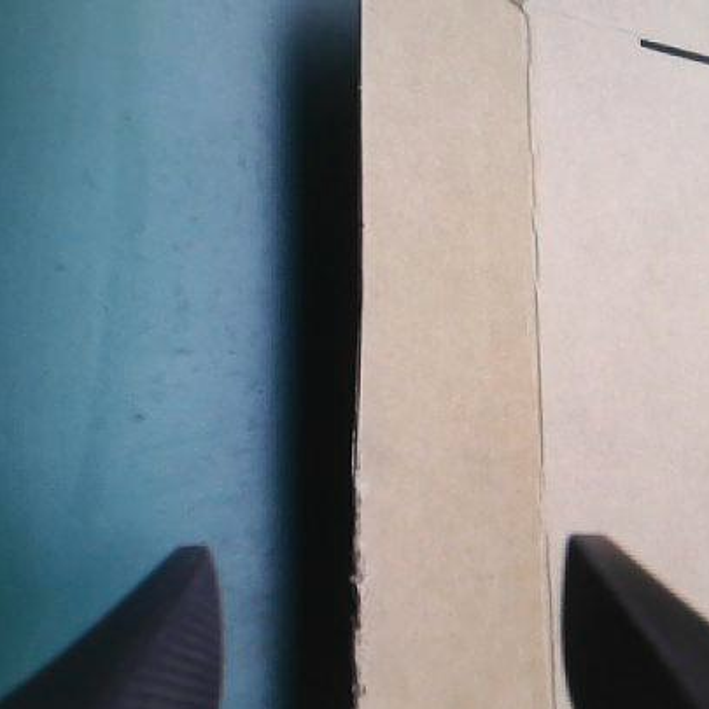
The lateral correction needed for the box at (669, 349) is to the right.
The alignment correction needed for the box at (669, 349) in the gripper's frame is 12cm to the right and 4cm down.
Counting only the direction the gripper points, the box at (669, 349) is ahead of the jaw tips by 24cm.
